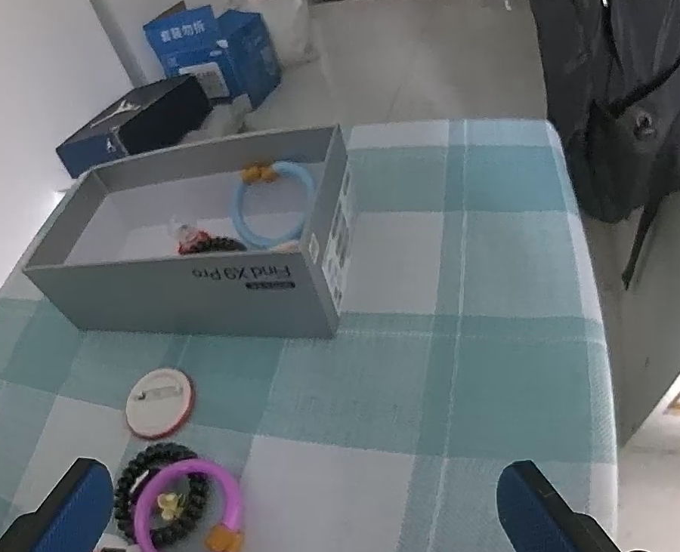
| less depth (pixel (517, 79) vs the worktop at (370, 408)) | the worktop at (370, 408) |
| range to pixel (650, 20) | 284 mm |
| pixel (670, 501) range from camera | 456 mm |
